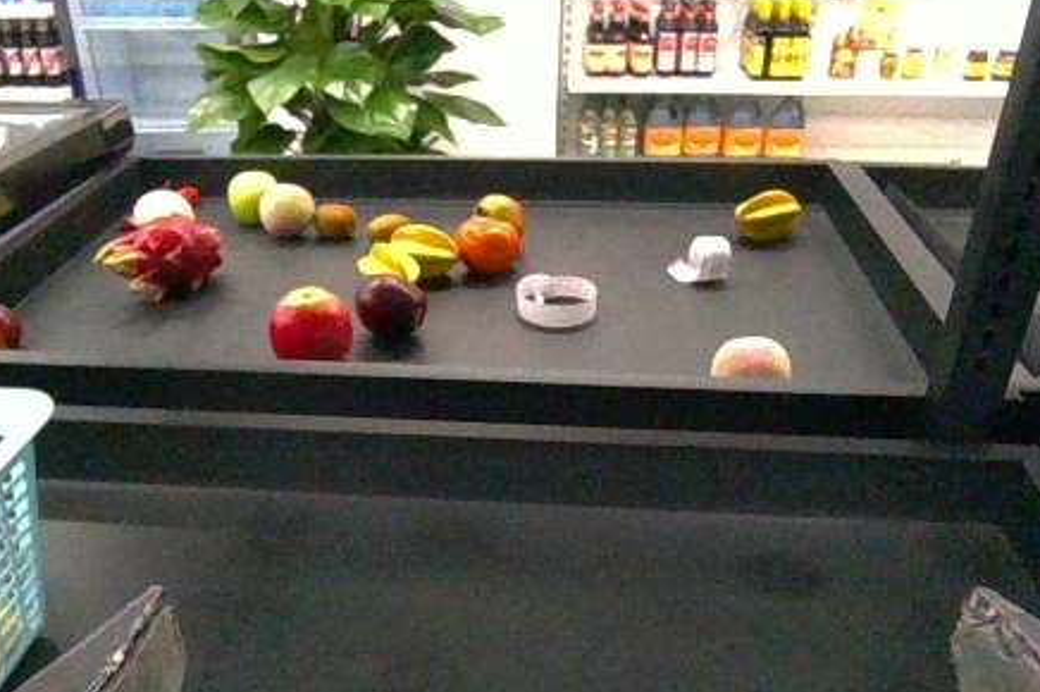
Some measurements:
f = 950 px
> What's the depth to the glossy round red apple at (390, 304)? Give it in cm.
About 108.4cm.
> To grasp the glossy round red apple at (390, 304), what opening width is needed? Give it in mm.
That'd be about 79mm.
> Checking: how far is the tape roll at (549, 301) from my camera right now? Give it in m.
Depth: 1.153m.
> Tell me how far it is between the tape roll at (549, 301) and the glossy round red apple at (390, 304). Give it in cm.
Around 20.0cm.
